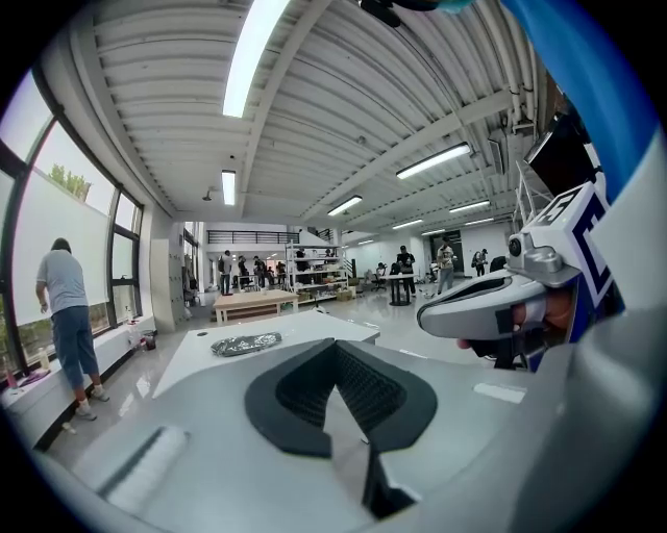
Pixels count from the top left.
distance from the surface at x=247, y=316 to the surface at x=465, y=359 is roughly 4.2 m
Measured from the camera, the closer of the surface at x=356, y=181 and the surface at x=212, y=217 is the surface at x=356, y=181.
The camera sees the surface at x=247, y=316 at a depth of 3.5 m.
In the depth comparison of the surface at x=427, y=134 and the surface at x=372, y=174, the closer one is the surface at x=427, y=134.
From where the picture was taken, the surface at x=465, y=359 is about 1.2 m away.
The surface at x=275, y=141 appears at a camera distance of 1.8 m.
